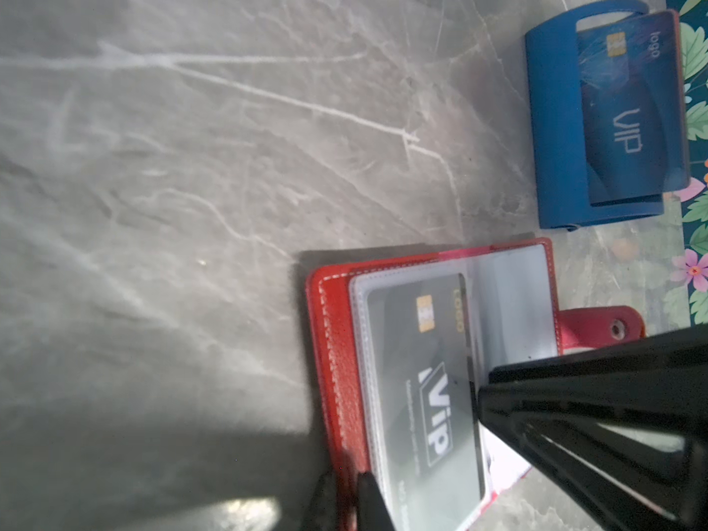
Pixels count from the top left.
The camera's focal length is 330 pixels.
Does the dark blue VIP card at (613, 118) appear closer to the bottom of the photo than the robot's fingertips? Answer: No.
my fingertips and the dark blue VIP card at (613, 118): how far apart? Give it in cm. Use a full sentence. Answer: The gap between the jaw tips and the dark blue VIP card at (613, 118) is about 22.0 cm.
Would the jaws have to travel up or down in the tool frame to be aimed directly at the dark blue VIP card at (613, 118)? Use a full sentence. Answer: In the end effector's frame, the vertical direction toward the dark blue VIP card at (613, 118) is up.
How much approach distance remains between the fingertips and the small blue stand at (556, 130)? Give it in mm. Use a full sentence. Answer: The remaining forward travel before the fingers are even with the small blue stand at (556, 130) is 144 mm.
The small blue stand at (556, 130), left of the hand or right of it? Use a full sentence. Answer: Compared with the jaws, the small blue stand at (556, 130) is off to the right.
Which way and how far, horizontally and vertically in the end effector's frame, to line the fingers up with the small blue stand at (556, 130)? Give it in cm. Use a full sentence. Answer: The alignment correction needed for the small blue stand at (556, 130) in the gripper's own frame is 11.9 cm right and 8.4 cm up.
